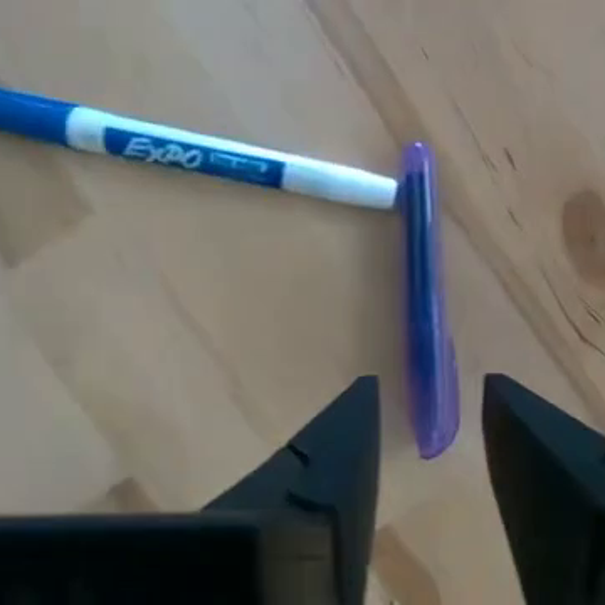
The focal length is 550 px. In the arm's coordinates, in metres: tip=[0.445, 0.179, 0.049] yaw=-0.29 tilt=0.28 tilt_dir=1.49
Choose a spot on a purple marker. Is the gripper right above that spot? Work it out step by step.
Purple marker: at (422, 294)
Spot straight below the gripper: (431, 354)
Offset right in the image: about -0.003 m
Offset up in the image: about 0.017 m
Image right, in the arm's axes = (cos(yaw), sin(yaw)) = (cos(-0.29), sin(-0.29)) = (0.958, -0.286)
Image up, in the arm's axes = (-sin(yaw), cos(yaw)) = (0.286, 0.958)
Move = offset right * image right + offset up * image up = -0.003 * (0.958, -0.286) + 0.017 * (0.286, 0.958) = (0.002, 0.017) m
Target = tip + move = (0.445, 0.179) + (0.002, 0.017) = (0.447, 0.196) m
Length of the move = sqrt(0.002^2 + 0.017^2) = 0.017 m
Lined up (within 0.02 m)? 0.017 < 0.02, so yes
